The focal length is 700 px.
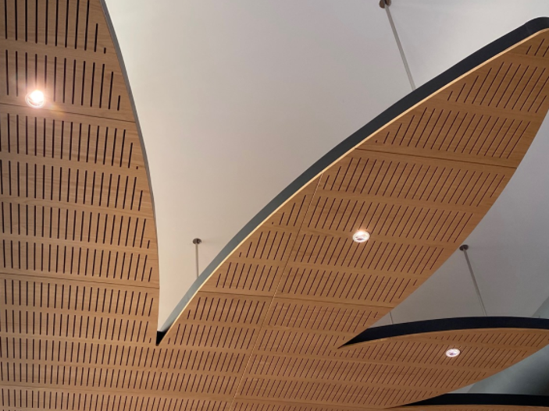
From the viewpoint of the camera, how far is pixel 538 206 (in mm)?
7397

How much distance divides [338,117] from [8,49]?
323 centimetres

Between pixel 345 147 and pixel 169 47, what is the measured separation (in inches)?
74.9

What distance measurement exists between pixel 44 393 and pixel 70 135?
3179 millimetres

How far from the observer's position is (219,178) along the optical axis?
273 inches

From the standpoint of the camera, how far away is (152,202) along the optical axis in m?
5.16

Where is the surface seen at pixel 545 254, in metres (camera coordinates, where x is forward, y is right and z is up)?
(7.90, 2.96, -0.55)

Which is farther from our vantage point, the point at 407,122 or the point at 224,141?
the point at 224,141

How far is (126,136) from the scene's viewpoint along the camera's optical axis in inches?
186

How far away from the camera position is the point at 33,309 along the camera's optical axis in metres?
5.82

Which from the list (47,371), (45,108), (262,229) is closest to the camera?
(45,108)

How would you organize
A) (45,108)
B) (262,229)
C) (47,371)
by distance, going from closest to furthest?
1. (45,108)
2. (262,229)
3. (47,371)

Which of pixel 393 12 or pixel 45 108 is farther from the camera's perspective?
pixel 393 12

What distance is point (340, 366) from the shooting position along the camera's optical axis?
6852 millimetres

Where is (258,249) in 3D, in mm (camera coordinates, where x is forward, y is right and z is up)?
(5562, -127, -350)

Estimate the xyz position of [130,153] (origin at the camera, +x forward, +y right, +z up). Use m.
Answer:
(4.82, -1.00, 0.36)

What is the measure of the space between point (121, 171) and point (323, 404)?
3.68 metres

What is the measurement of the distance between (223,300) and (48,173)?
189 centimetres

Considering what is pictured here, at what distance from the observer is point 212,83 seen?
621 centimetres

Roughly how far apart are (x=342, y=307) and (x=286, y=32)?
2408 mm

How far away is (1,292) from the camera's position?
5.66m

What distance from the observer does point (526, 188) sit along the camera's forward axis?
7.23 meters

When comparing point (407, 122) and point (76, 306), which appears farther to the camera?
point (76, 306)
